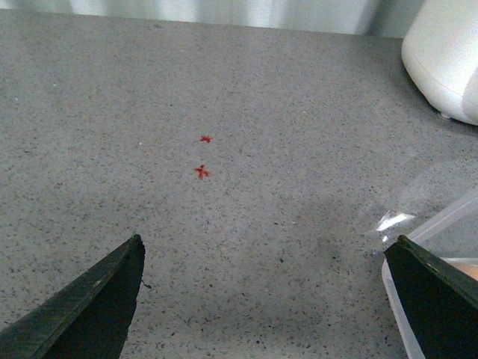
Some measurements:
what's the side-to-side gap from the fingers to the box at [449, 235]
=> right: 0.180 m
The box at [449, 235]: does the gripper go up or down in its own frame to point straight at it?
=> down
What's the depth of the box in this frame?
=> about 0.264 m
